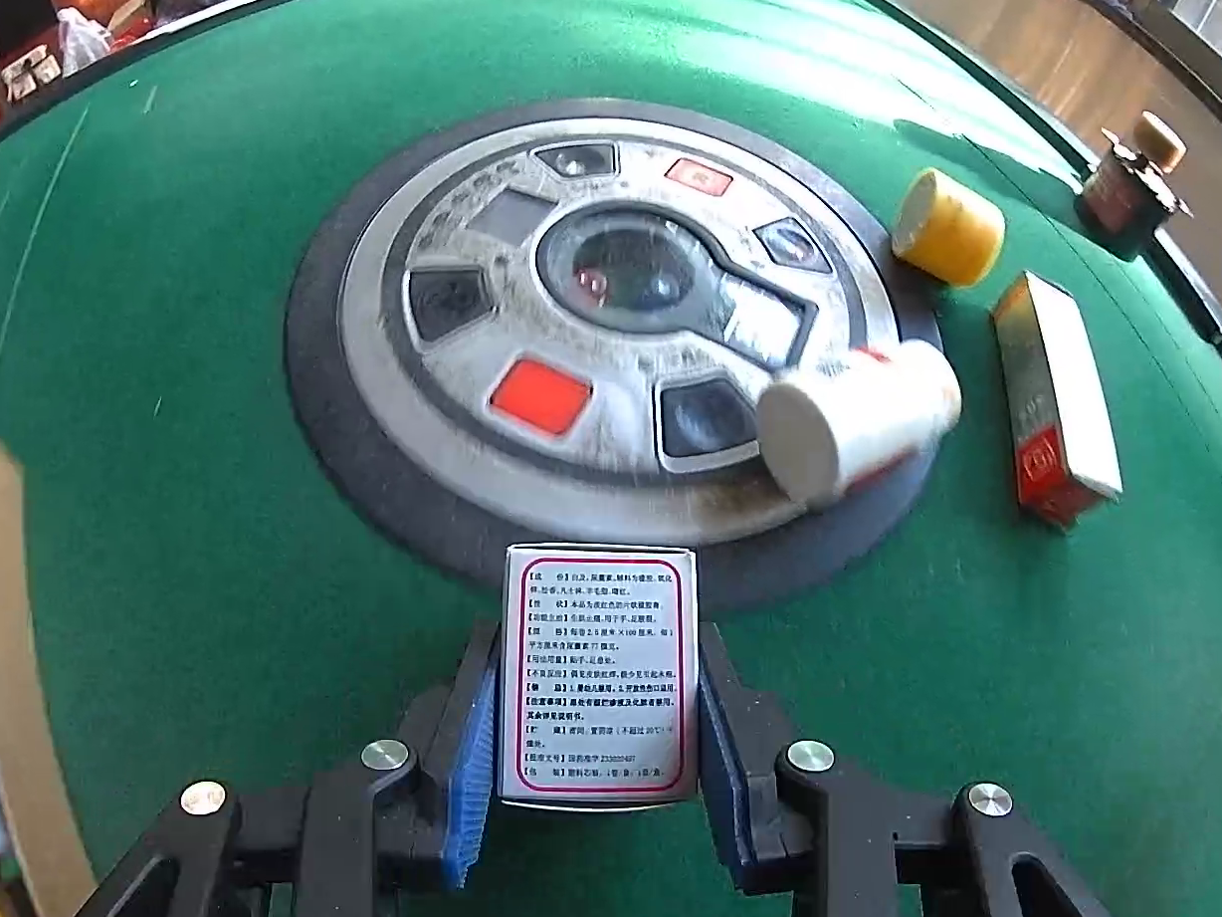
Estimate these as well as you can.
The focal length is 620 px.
**If the image were spun a whole turn in its own plane, would the white bottle near (860, 425) lie to the right or left of the round silver console near (601, 326)?**
Right

**Reading across the image the way English is read, which one comes later, the round silver console near (601, 326) or the yellow roll near (949, 226)?**
The yellow roll

**Would shoving the white bottle near (860, 425) leftward bring it closer to the middle of the picture?**
Yes

**Between saying the yellow roll near (949, 226) is on the photo's right and saying it is on the photo's left, which is the mistake, the second or the first?**
The second

